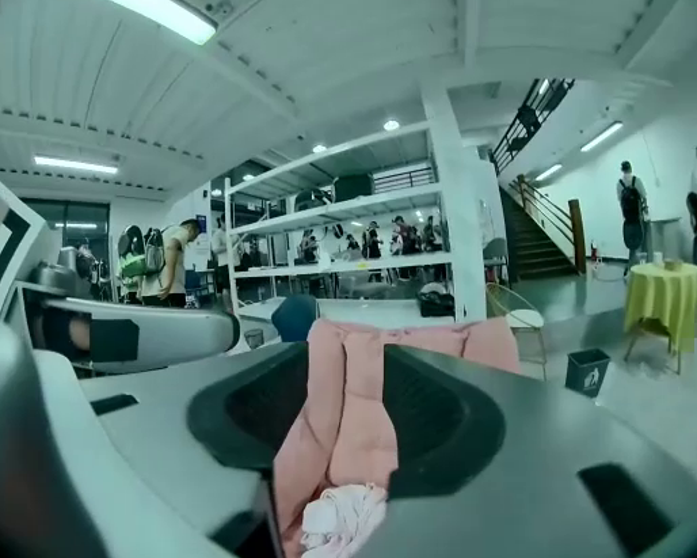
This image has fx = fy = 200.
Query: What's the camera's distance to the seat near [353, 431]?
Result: Somewhere near 54.2 cm.
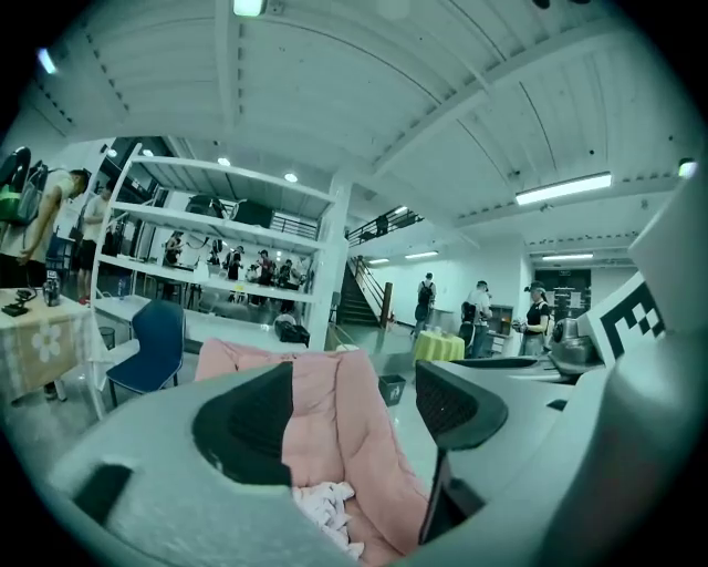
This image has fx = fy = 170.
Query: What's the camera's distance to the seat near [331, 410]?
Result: Somewhere near 50.4 cm.
